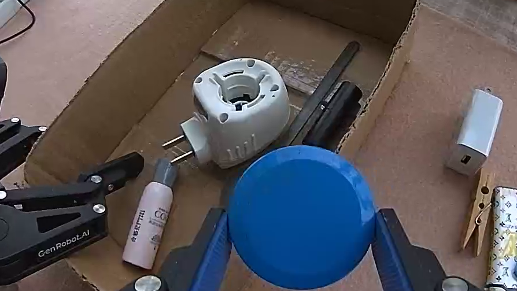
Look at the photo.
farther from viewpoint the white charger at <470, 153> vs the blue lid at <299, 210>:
the white charger
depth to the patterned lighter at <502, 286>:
17.4 cm
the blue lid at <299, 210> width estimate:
4.8 cm
